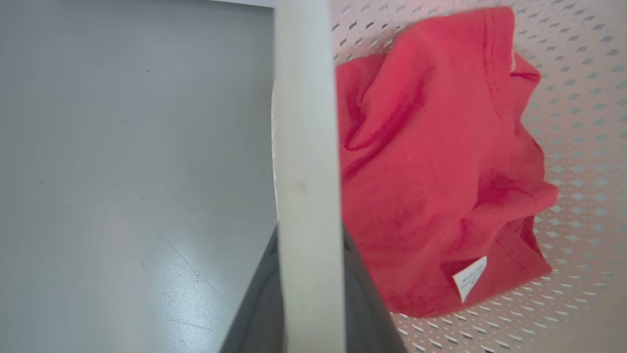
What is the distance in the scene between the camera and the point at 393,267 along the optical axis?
15.1 cm

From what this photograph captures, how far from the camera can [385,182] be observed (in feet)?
0.477

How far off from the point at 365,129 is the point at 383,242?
0.217 feet

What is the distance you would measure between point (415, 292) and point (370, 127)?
0.111m

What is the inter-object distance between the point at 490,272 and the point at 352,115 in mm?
150

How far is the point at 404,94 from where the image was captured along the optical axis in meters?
0.148

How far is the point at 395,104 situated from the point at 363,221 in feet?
0.230

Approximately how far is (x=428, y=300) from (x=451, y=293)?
0.052ft

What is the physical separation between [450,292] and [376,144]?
0.111m

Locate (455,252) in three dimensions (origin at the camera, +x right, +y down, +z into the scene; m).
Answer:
(0.090, 0.048, 0.161)

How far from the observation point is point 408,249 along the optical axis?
148mm

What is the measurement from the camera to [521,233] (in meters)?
0.204

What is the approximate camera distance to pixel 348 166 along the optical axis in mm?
150

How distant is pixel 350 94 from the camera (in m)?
0.155

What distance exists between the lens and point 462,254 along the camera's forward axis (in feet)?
0.527

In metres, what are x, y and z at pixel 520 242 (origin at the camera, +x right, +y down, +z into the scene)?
(0.152, 0.049, 0.186)

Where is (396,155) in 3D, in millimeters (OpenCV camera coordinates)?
(46, -12, 142)

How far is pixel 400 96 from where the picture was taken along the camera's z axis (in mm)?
148
